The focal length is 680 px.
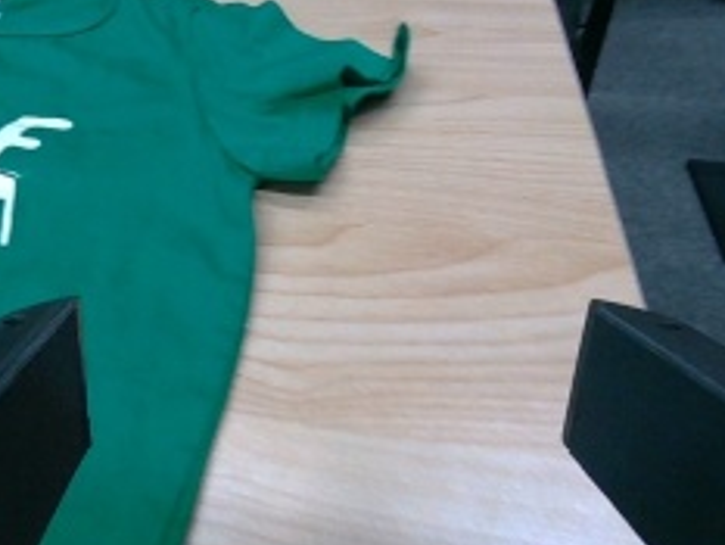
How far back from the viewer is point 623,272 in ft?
0.76

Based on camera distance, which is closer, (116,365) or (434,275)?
(116,365)

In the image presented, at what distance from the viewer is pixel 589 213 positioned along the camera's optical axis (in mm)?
254

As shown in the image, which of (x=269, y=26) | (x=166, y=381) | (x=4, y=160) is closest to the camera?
(x=166, y=381)

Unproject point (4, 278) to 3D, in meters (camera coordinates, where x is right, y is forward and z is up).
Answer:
(-0.116, 0.206, -0.002)

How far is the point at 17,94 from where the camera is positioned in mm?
293

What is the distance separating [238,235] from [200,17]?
0.558 feet

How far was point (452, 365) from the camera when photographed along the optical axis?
19.7cm

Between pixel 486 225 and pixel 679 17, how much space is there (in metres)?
2.06

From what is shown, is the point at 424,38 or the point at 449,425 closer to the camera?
the point at 449,425

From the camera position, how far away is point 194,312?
0.20m

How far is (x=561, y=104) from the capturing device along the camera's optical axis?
309mm

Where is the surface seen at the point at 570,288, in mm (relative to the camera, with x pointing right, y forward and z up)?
(64, 224, -5)

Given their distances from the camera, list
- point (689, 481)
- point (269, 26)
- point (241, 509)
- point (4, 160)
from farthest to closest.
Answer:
point (269, 26) → point (4, 160) → point (241, 509) → point (689, 481)

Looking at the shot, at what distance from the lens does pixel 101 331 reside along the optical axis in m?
0.19

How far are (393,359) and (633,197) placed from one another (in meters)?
1.31

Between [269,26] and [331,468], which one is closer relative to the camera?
[331,468]

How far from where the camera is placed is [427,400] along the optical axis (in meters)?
0.19

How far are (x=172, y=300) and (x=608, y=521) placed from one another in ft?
0.43

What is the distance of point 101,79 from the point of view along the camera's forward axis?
302 millimetres

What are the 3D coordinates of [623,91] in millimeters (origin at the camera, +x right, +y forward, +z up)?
(595, 1697, 415)

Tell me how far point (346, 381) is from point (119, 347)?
0.07 metres

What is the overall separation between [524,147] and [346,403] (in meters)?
0.14
